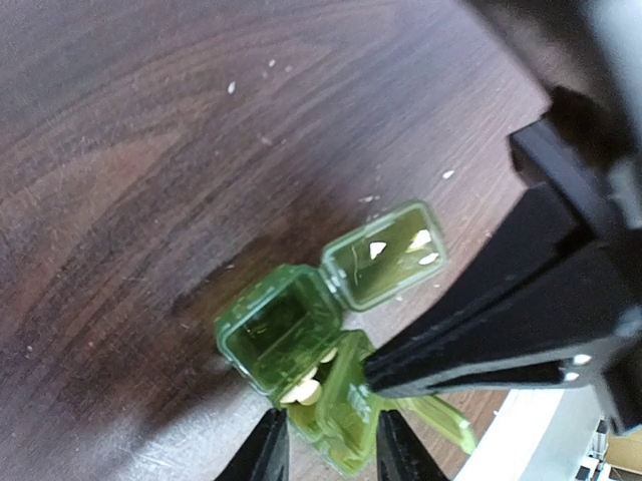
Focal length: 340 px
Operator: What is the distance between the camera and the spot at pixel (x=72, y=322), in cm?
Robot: 8.6
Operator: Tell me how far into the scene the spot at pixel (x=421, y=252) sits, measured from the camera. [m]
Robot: 0.105
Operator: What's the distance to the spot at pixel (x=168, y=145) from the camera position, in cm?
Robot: 10.3
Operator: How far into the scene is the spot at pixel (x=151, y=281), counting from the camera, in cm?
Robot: 10.1
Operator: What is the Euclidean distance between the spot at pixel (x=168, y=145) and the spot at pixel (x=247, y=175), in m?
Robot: 0.031
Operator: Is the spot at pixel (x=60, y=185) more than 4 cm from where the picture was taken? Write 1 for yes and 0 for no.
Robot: 1
